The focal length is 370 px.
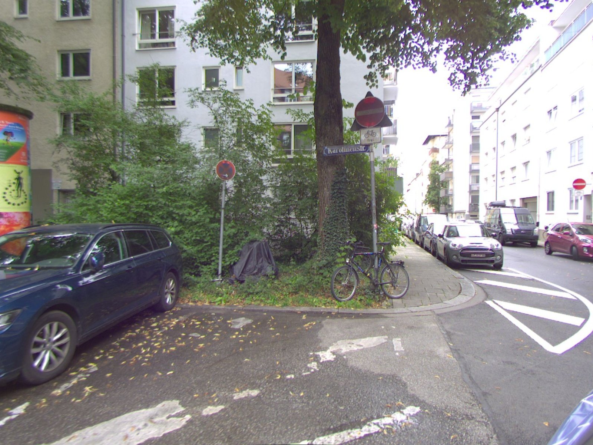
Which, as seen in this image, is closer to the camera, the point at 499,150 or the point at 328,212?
the point at 328,212

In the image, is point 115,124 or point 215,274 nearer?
point 215,274

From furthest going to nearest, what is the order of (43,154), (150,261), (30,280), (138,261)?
(43,154), (150,261), (138,261), (30,280)

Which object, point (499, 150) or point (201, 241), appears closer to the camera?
point (201, 241)

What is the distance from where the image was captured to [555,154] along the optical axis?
24942 millimetres

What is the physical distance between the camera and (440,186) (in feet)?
253

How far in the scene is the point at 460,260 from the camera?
11713 mm

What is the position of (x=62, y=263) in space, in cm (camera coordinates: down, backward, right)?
(44, -409, -259)

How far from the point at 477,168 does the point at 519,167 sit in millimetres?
20274

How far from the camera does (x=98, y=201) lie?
8.49m

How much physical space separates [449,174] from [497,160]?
918 inches

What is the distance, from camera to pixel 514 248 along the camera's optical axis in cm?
1892

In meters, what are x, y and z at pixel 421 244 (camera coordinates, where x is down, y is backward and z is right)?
(1.19, -20.57, 6.97)

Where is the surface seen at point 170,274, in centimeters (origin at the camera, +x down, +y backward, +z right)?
(85, -633, -217)

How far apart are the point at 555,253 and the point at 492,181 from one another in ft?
87.0

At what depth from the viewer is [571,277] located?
30.8 ft

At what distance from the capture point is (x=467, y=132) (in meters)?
53.1

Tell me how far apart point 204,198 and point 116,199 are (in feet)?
5.96

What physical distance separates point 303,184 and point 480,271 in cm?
574

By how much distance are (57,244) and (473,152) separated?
5588 centimetres

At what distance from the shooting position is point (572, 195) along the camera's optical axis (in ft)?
73.8

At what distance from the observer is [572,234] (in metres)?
15.0

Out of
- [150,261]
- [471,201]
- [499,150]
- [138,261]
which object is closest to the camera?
[138,261]
